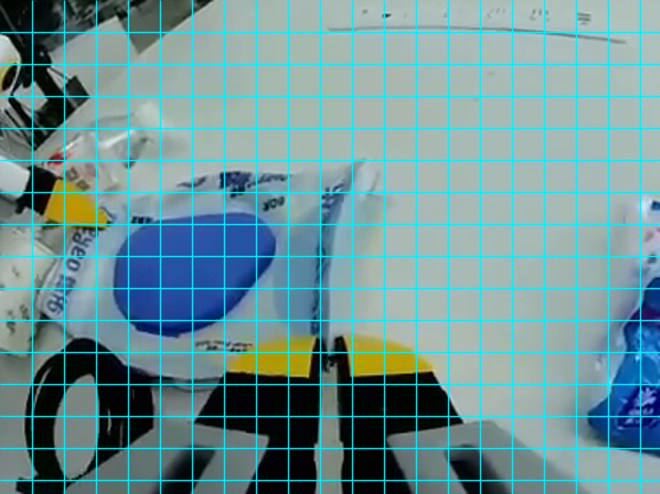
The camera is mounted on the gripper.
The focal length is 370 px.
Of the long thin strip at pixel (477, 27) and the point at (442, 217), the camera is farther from the long thin strip at pixel (477, 27).
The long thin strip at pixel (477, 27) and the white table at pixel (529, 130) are 6 inches apart.
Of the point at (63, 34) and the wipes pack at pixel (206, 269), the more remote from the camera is the point at (63, 34).
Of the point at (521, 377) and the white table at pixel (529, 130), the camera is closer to the point at (521, 377).
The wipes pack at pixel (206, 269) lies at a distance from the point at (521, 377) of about 6 inches.
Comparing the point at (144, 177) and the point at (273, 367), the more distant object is the point at (144, 177).
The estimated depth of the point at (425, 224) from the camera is 7 inches.
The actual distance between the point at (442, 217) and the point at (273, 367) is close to 4 inches.
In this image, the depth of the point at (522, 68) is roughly 8 inches.
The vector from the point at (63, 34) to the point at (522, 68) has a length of 217 inches.
